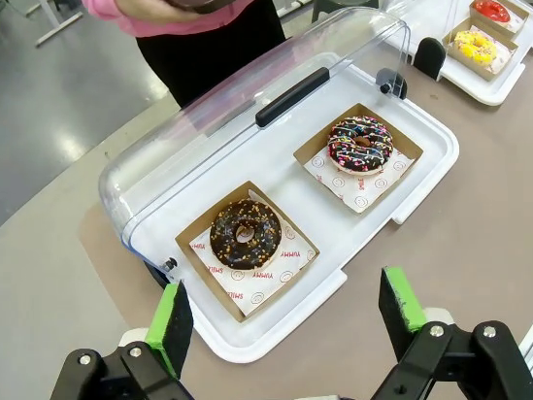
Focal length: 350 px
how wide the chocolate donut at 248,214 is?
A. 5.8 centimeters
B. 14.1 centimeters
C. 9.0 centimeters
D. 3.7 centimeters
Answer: C
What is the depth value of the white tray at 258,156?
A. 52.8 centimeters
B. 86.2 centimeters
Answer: A
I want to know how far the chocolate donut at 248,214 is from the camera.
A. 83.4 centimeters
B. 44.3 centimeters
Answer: B
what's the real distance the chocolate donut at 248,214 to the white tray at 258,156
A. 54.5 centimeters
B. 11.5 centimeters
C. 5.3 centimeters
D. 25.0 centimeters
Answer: B
